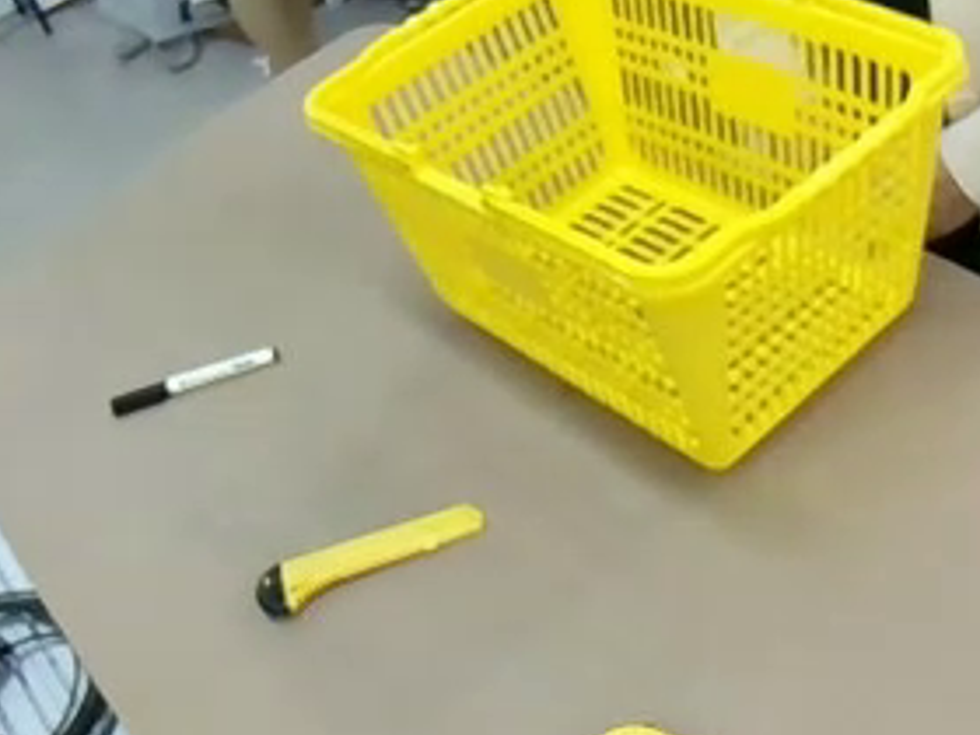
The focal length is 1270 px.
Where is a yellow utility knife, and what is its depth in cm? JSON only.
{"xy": [295, 579], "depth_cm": 76.4}
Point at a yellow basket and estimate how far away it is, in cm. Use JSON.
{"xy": [652, 166], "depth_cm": 92.9}
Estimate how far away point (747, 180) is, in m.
0.852
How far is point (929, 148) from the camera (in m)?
0.658
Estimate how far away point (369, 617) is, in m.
0.746
